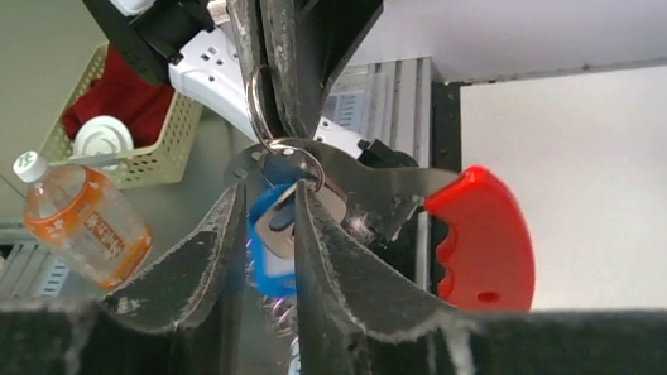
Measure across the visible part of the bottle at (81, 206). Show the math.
Actual span ~ 9.3 cm
Endpoints: (49, 245), (106, 178)
Span in the image = sqrt((106 - 49)**2 + (245 - 178)**2) = 88 px
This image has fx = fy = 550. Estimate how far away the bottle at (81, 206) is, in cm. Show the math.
Distance = focal length * actual span / span in the image = 550 * 9.3 / 88 = 58.1 cm
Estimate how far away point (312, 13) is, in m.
0.161
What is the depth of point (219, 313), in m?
0.069
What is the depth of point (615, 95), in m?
0.627
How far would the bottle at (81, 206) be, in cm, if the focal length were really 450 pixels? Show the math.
Distance = focal length * actual span / span in the image = 450 * 9.3 / 88 = 47.6 cm
